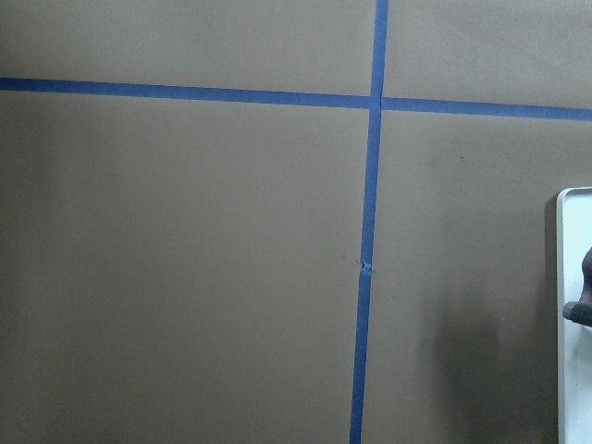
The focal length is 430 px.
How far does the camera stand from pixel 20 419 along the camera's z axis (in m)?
0.357

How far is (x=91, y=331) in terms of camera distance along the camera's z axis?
0.354 metres

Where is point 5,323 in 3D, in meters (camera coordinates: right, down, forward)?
(-0.239, 0.081, 0.352)

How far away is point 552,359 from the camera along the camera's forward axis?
0.364 metres

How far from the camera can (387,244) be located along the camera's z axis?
0.355 meters

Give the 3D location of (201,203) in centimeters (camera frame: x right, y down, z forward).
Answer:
(-7.7, -1.7, 34.9)

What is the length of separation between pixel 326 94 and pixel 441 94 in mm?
93

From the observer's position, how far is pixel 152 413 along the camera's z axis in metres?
0.359

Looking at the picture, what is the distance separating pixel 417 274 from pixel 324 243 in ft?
0.269

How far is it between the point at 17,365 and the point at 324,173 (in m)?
0.299

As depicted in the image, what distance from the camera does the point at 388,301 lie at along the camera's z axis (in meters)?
0.358

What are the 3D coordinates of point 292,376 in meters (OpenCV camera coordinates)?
(-0.003, 0.127, 0.360)

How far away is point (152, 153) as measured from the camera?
346mm

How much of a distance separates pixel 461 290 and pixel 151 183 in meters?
0.270

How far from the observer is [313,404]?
362mm

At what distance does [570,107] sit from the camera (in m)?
0.350

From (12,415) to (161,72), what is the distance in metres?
0.309

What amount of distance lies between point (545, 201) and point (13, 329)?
45.1 centimetres
